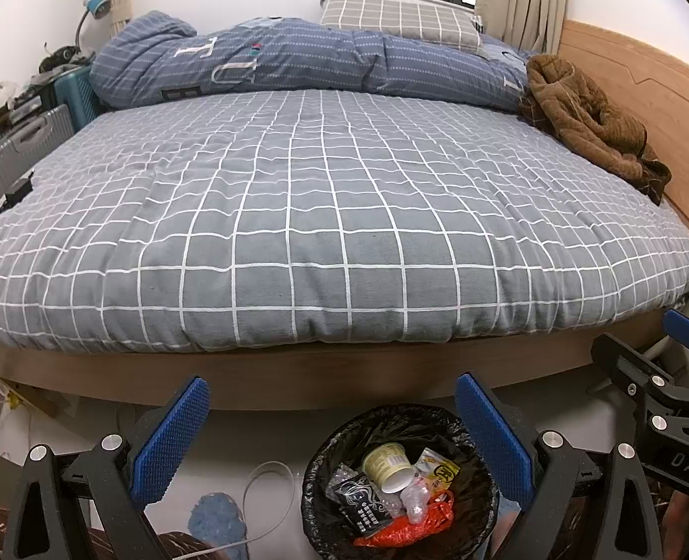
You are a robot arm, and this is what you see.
depth separation the pale yogurt cup seen at 386,466 to the blue duvet seen at 259,63 - 0.300m
estimated 3D distance, the spot at 495,421 to the grey checked cover seen at 334,227 - 0.224m
far object the grey checked cover seen at 334,227 vs the red bag seen at 406,529 - the red bag
the black liner seen at 329,447 camera range - 0.379m
the spot at 495,421/the yellow wrapper seen at 441,474 closer to camera - the spot at 495,421
the black wrapper seen at 359,504 depth - 0.409m
lens-to-spot at 438,492 distance - 0.440m
depth of the spot at 530,189 - 0.412m
